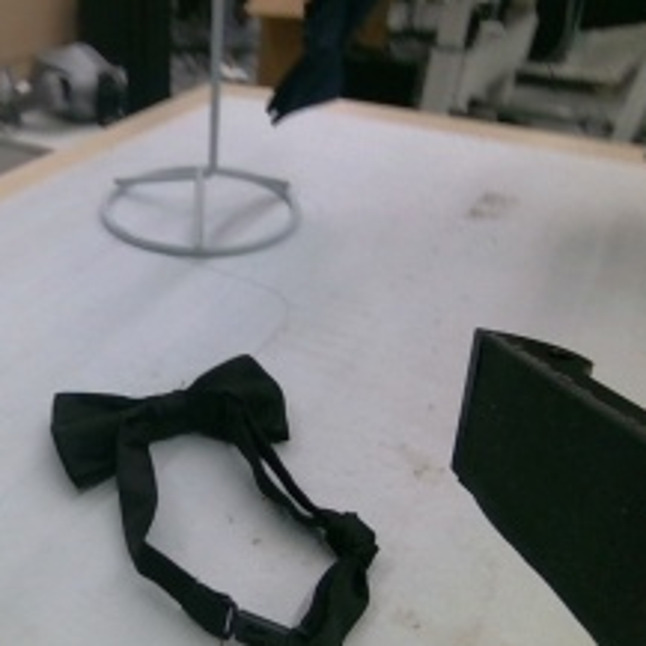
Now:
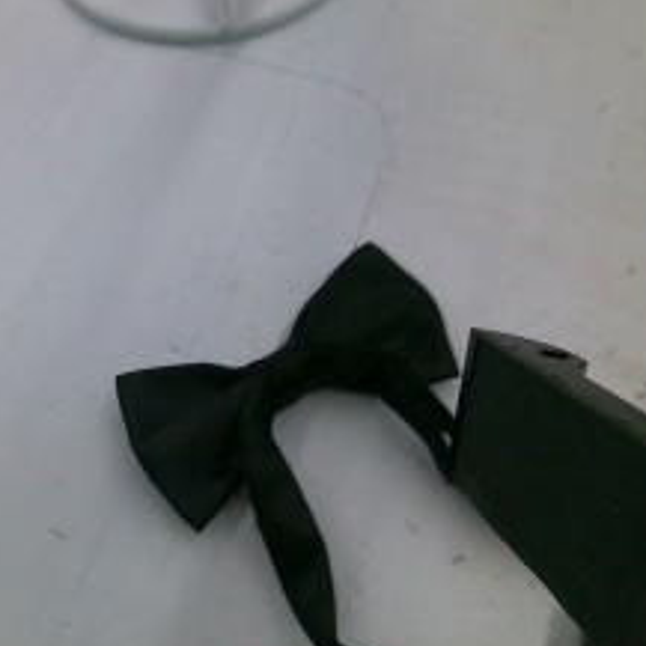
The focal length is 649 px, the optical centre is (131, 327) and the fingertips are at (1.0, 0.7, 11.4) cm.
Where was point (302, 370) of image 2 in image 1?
[178, 409]
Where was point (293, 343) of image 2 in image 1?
[177, 392]
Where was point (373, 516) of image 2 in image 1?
[204, 509]
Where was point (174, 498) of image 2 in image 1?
[67, 463]
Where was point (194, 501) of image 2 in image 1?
[80, 466]
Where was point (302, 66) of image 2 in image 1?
[243, 275]
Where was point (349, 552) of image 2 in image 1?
[179, 523]
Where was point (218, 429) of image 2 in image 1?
[108, 430]
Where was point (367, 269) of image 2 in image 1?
[240, 367]
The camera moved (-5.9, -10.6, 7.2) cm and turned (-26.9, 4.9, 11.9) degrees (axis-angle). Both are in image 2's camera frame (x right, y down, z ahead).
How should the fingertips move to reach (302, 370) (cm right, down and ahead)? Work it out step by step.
Match in image 1: (178, 409)
Lens distortion: small
With the camera's turn undone = (178, 409) rotated by (26.9, -4.9, -11.9) degrees = (106, 91)
Shift in y = 91 - 370 = -279 px
Pixels from centre = 91 - 327 = -236 px
Depth = (focal length * move down - pixels from centre * move ahead) / shift = (649 * (-10.6) - (-236) * 7.2) / (-279) = (-6879.4 - (-1699.2)) / (-279) = -5180.2 / (-279) = 18.6 cm
Right of the camera = (x - centre x) * depth / focal length = (302 - 131) * 18.6 / 649 = 4.9 cm
Down from the camera = (y - centre y) * depth / focal length = (370 - 327) * 18.6 / 649 = 1.2 cm
Offset = (right, down, depth) - fingertips = (4.9, 1.2, 18.6) - (1.0, 0.7, 11.4) = (3.9, 0.5, 7.2) cm
Between the fingers? no
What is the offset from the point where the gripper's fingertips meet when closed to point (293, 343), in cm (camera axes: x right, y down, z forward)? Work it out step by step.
Match in image 1: (177, 392)
Lens distortion: small
With the camera's turn undone = (177, 392) rotated by (26.9, -4.9, -11.9) degrees = (102, 72)
Shift in y = 72 - 343 = -271 px
Pixels from centre = 72 - 327 = -255 px
Depth = (focal length * move down - pixels from centre * move ahead) / shift = (649 * (-10.6) - (-255) * 7.2) / (-271) = (-6879.4 - (-1836)) / (-271) = -5043.4 / (-271) = 18.6 cm
Right of the camera = (x - centre x) * depth / focal length = (293 - 131) * 18.6 / 649 = 4.6 cm
Down from the camera = (y - centre y) * depth / focal length = (343 - 327) * 18.6 / 649 = 0.5 cm
Offset = (right, down, depth) - fingertips = (4.6, 0.5, 18.6) - (1.0, 0.7, 11.4) = (3.6, -0.2, 7.2) cm
Between the fingers? no
